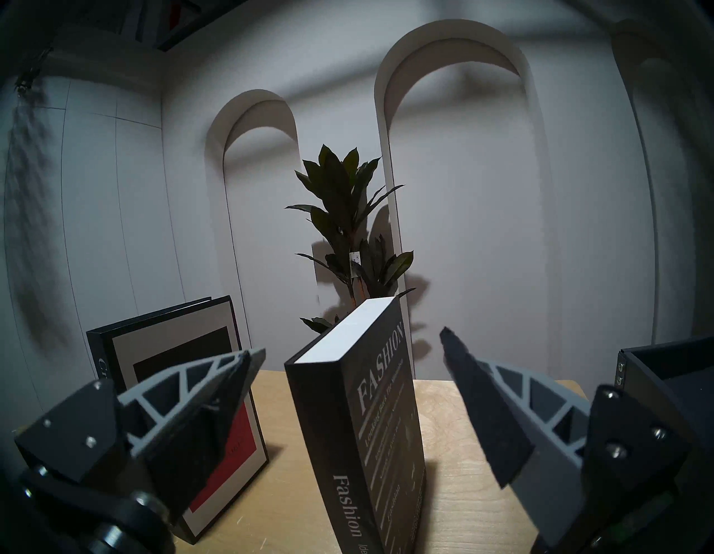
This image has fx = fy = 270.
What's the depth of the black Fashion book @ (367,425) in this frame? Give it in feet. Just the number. 0.6
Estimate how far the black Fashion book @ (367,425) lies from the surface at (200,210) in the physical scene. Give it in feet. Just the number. 7.0
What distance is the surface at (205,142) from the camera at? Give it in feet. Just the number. 5.9
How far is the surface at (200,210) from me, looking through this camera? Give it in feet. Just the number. 6.2
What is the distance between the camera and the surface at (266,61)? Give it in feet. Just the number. 5.1
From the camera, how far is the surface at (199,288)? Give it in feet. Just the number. 6.6
